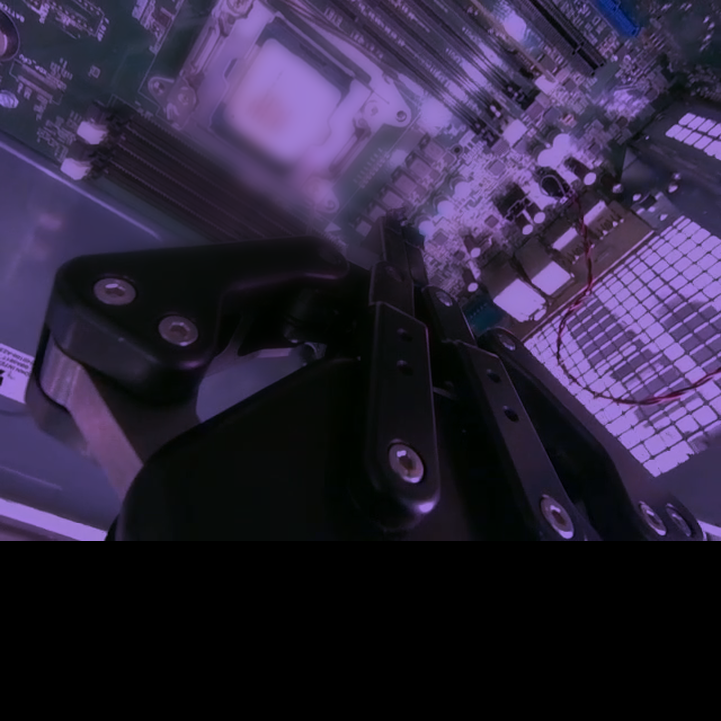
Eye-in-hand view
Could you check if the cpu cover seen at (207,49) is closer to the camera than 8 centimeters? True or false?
false
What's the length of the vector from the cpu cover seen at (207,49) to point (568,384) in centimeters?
21.1 centimeters
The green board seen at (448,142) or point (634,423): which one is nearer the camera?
point (634,423)
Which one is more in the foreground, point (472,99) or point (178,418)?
point (178,418)
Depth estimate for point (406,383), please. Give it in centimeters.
8.1 centimeters
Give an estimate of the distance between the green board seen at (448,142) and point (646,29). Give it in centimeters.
9.2 centimeters
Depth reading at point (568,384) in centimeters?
19.5 centimeters
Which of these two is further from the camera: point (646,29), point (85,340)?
point (646,29)
